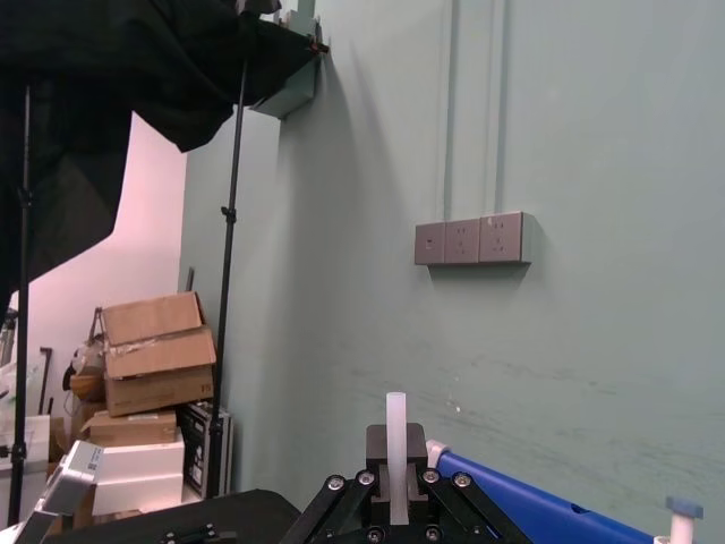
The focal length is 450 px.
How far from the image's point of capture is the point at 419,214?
997 mm

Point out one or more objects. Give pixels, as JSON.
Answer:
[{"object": "rod", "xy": [395, 425]}]

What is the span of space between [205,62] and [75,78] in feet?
0.990

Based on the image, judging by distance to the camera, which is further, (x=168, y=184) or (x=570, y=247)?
(x=168, y=184)

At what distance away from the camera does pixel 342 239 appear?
123.2cm

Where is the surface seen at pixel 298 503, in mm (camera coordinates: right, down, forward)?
(-208, 683, 1348)

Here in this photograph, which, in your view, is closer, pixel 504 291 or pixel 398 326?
pixel 504 291

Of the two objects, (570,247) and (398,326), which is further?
(398,326)

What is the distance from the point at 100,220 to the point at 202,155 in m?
1.244

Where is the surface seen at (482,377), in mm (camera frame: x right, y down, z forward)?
(217, 186, 839)

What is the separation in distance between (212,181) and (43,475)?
1.442 m

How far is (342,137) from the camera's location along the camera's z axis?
125.9 cm

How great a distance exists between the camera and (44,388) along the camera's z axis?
7.166 feet

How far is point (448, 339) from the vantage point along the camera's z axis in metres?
0.911

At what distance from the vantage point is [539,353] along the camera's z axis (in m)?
0.749

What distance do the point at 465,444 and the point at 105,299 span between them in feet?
7.078

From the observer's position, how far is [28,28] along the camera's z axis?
93.1 centimetres

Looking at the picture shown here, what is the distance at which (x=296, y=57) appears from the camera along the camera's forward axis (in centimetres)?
123.4
